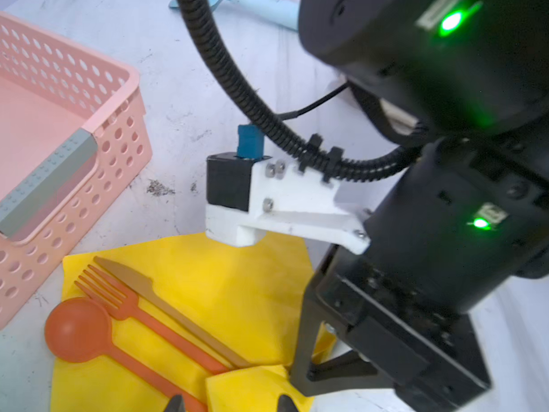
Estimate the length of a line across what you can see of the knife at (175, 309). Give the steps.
Actual size ≈ 13.7 cm
Edges: (108, 259), (250, 365)
Size in the image = √((250 − 108)² + (365 − 259)²) = 177 px
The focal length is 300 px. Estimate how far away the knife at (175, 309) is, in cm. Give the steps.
Distance = focal length × actual size ÷ size in the image = 300 × 13.7 ÷ 177 = 23.2 cm
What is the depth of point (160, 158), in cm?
30.1
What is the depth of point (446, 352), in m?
0.107
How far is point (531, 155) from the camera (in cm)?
9.6
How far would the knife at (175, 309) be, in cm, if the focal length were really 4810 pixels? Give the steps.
Distance = focal length × actual size ÷ size in the image = 4810 × 13.7 ÷ 177 = 372.3 cm
